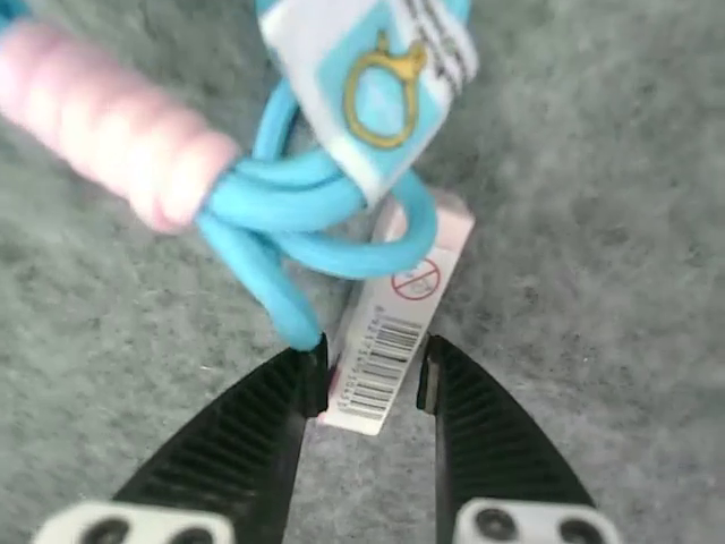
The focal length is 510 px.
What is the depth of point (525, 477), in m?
0.086
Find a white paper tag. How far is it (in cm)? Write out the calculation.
Position in the image: (385, 341)
Edges: (352, 294), (429, 326)
Apparent size = √((429 - 352)² + (326 - 294)²) = 83 px
Real size ≈ 1.9 cm
Distance = focal length × real size / apparent size = 510 × 1.9 / 83 = 11.7 cm
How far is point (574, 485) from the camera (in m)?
0.084
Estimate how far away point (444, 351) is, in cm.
11.8
